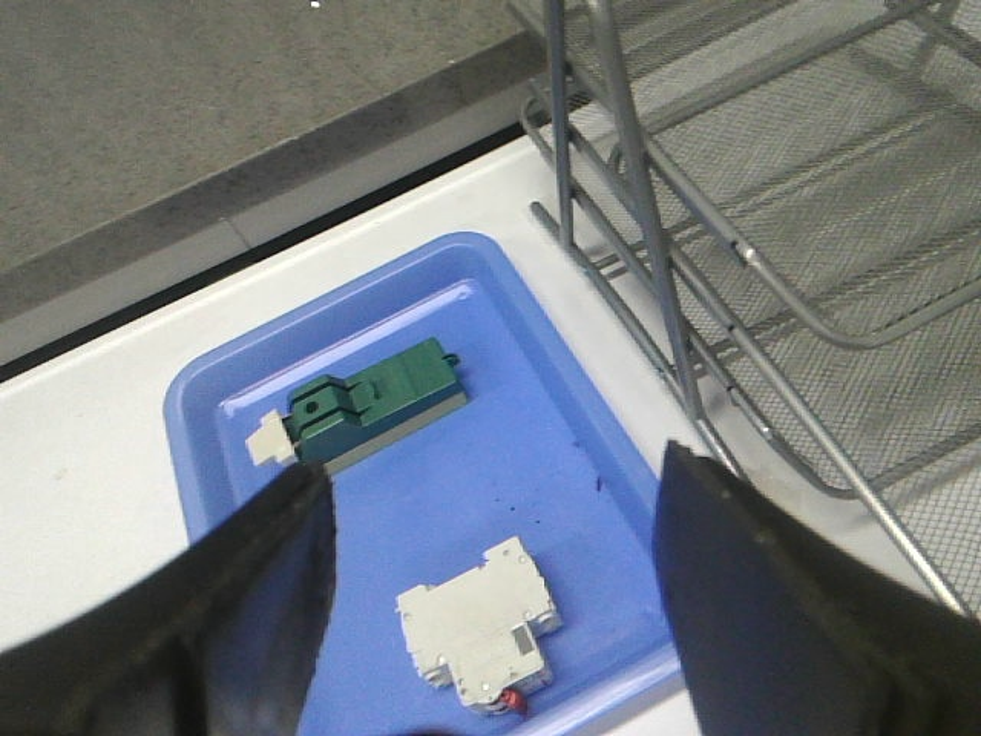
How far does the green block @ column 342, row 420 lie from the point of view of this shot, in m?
Around 0.459 m.
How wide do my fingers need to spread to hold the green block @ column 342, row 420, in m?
Around 0.049 m.
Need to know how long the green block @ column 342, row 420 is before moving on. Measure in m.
Around 0.114 m.
